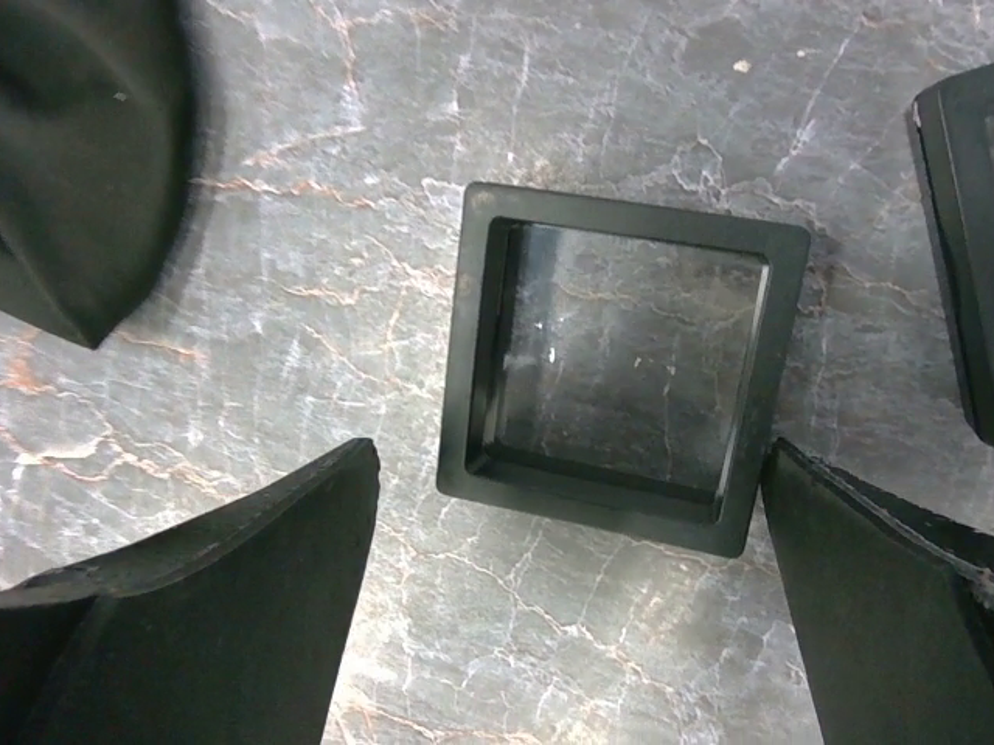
Please say if the garment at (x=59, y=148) is on the left or right of the tool.
left
Along the viewing direction, how far away is the garment, in inches?
6.4
